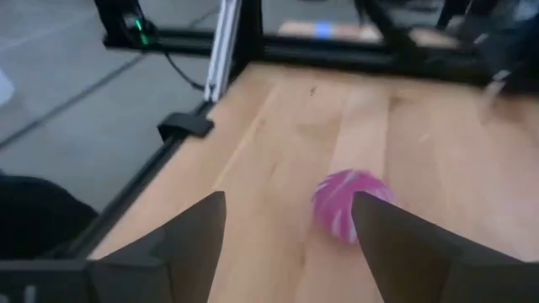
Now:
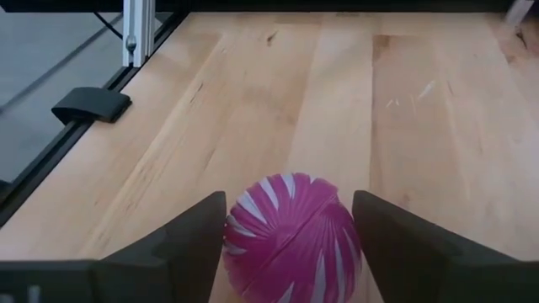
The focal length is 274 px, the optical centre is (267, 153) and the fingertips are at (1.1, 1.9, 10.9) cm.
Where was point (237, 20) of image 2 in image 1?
[285, 74]
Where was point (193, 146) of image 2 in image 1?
[261, 160]
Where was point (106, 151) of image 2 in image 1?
[200, 157]
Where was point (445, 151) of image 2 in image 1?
[434, 180]
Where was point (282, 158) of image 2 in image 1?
[324, 175]
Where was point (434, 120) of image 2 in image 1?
[428, 159]
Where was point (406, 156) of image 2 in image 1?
[408, 180]
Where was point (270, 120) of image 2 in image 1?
[314, 149]
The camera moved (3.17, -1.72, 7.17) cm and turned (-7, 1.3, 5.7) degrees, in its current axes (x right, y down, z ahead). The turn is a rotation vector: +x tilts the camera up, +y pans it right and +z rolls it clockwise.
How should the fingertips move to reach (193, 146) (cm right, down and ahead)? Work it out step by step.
Same point in image 1: (261, 160)
Lens distortion: small
Without the rotation = (261, 160) rotated by (7, -1.3, -5.7) degrees = (254, 127)
Disparity in x = 254 - 193 = 61 px
Pixels from centre = 254 - 267 = -13 px
Depth = (focal length * move right - pixels from centre * move ahead) / disparity = (274 * 3.17 - (-13) * 7.17) / 61 = (868.58 - (-93.21)) / 61 = 961.79 / 61 = 15.8 cm
Right of the camera = (x - centre x) * depth / focal length = (193 - 267) * 15.8 / 274 = -4.3 cm
Down from the camera = (y - centre y) * depth / focal length = (146 - 153) * 15.8 / 274 = -0.4 cm
Offset = (right, down, depth) - fingertips = (-4.3, -0.4, 15.8) - (1.1, 1.9, 10.9) = (-5.4, -2.3, 4.9) cm
Would the fingertips close on that exact spot? no
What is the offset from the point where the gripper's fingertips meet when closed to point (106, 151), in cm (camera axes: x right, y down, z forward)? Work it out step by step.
Same point in image 1: (200, 157)
Lens distortion: small
Without the rotation = (200, 157) rotated by (7, -1.3, -5.7) degrees = (192, 130)
Disparity in x = 192 - 106 = 86 px
Pixels from centre = 192 - 267 = -75 px
Depth = (focal length * move right - pixels from centre * move ahead) / disparity = (274 * 3.17 - (-75) * 7.17) / 86 = (868.58 - (-537.75)) / 86 = 1406.33 / 86 = 16.4 cm
Right of the camera = (x - centre x) * depth / focal length = (106 - 267) * 16.4 / 274 = -9.6 cm
Down from the camera = (y - centre y) * depth / focal length = (151 - 153) * 16.4 / 274 = -0.1 cm
Offset = (right, down, depth) - fingertips = (-9.6, -0.1, 16.4) - (1.1, 1.9, 10.9) = (-10.7, -2.0, 5.5) cm
Would the fingertips close on that exact spot? no
